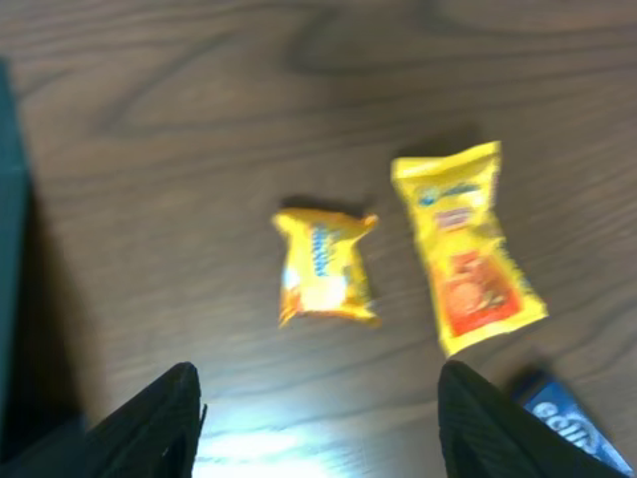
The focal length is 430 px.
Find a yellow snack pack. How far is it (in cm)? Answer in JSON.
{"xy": [487, 304], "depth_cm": 26.7}
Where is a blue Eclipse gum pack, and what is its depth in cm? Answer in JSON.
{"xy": [547, 398], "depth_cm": 26.7}
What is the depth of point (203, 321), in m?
0.285
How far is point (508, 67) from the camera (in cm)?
29.4
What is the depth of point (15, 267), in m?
0.251
